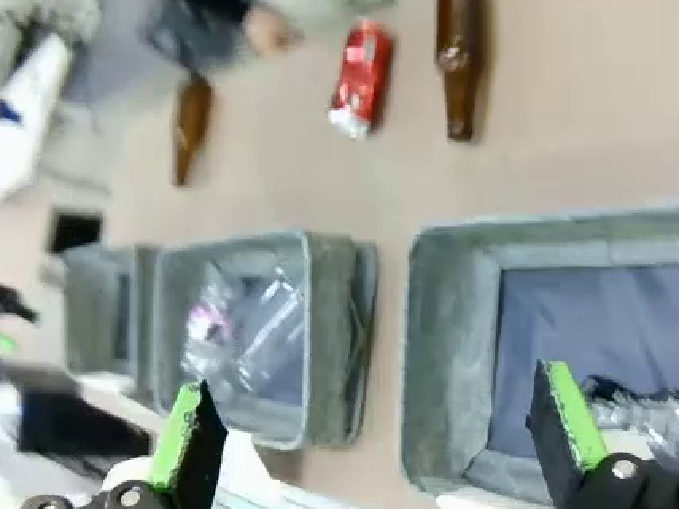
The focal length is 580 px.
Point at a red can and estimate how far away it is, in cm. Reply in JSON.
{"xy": [353, 112], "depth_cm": 63.8}
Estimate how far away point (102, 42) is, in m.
3.886
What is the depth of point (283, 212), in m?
0.748
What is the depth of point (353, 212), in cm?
66.4
